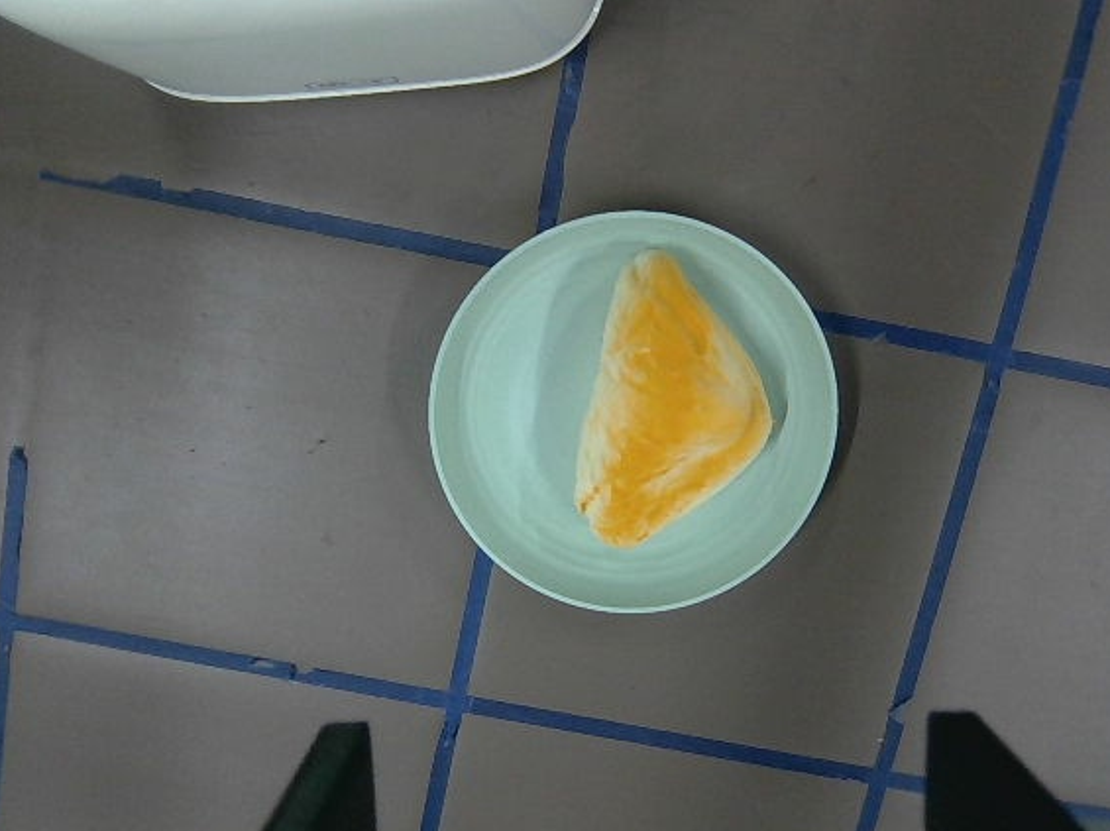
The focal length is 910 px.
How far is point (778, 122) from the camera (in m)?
0.444
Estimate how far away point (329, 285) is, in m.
0.458
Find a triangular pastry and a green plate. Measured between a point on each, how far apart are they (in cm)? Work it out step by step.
Triangular pastry: at (678, 417), depth ≈ 41.8 cm
Green plate: at (517, 362), depth ≈ 45.6 cm
Offset across the image ≈ 8.1 cm
Depth offset = 45.6 - 41.8 = 3.8 cm
Total distance = √(offset across the image² + depth offset²) = √(8.1² + 3.8²) = 8.9 cm
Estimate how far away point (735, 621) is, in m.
0.487
